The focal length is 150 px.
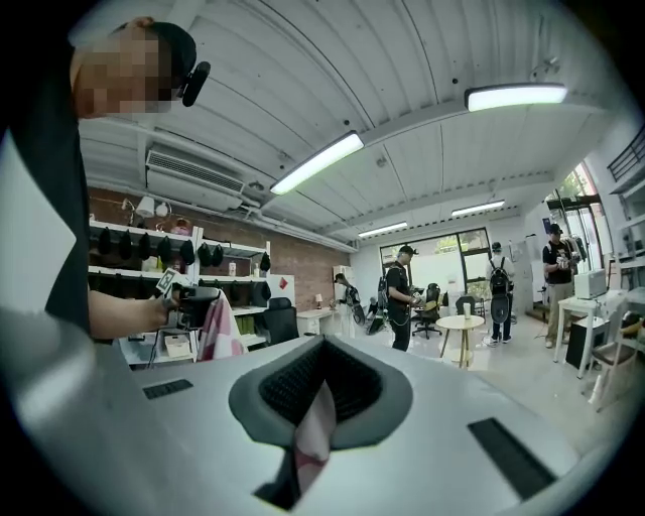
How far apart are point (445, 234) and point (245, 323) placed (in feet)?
18.665

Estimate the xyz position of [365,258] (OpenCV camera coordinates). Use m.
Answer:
(1.394, -0.123, 5.472)

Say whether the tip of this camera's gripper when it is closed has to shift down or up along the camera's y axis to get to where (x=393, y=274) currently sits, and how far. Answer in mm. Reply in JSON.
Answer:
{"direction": "down", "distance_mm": 110}

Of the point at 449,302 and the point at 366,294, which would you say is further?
the point at 366,294

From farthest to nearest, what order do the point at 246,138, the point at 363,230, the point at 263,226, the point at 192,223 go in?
the point at 363,230 → the point at 263,226 → the point at 192,223 → the point at 246,138

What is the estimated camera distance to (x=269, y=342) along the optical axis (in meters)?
1.864

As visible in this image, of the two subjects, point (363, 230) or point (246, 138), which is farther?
point (363, 230)

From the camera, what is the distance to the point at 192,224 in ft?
6.287

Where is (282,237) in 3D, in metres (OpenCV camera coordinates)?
(-1.010, -0.557, 3.355)

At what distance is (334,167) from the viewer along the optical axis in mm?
1981

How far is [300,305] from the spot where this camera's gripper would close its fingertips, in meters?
3.534

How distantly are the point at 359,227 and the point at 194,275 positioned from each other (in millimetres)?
3986

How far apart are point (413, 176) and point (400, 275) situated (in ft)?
5.547

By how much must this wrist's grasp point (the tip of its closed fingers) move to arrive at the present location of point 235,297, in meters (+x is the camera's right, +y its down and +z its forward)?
(-1.128, 0.391, 1.585)

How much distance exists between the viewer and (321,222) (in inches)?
151.72

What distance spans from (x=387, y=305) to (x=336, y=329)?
203.3 centimetres

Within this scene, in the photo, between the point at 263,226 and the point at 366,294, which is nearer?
the point at 263,226

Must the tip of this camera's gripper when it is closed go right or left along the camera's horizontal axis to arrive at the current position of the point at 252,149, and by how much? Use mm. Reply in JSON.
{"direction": "left", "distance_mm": 902}

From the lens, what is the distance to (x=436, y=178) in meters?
2.120

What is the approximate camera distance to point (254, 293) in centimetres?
214.4

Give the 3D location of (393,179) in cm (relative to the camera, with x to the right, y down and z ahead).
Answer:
(110.7, -137.2, 225.0)

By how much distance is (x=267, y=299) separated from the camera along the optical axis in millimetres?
2058

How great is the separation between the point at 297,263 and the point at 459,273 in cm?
474.5

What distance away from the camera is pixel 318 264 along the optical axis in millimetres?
4241

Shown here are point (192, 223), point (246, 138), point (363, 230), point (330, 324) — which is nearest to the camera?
point (246, 138)

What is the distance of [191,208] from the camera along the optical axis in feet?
5.935

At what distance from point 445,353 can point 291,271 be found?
3187 millimetres
